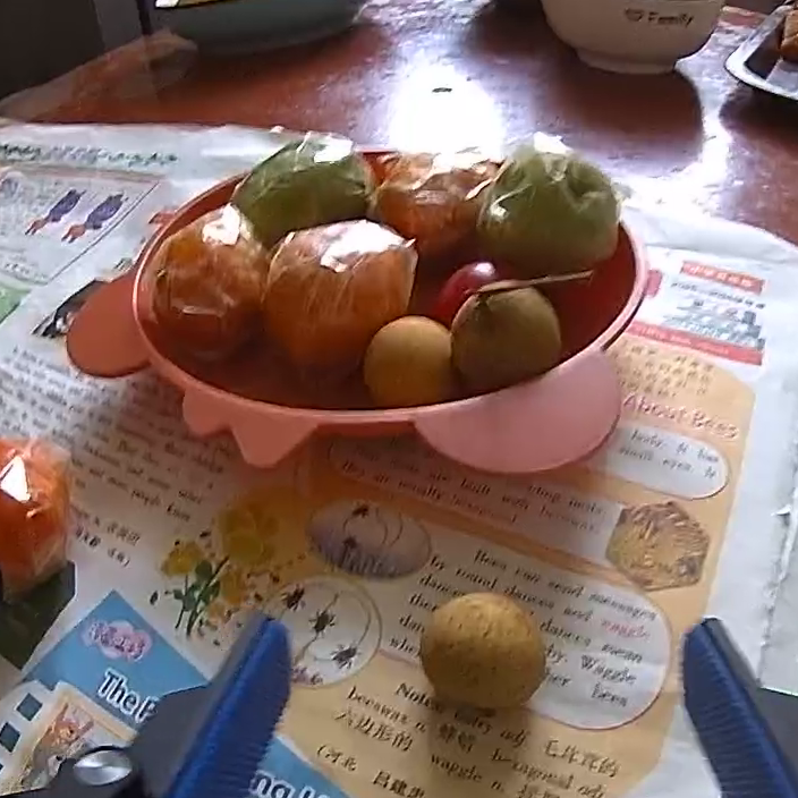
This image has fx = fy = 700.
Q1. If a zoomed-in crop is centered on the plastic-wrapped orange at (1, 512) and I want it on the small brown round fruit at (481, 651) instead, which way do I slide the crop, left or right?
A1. right

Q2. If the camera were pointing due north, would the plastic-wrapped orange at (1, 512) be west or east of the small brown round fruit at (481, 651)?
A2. west

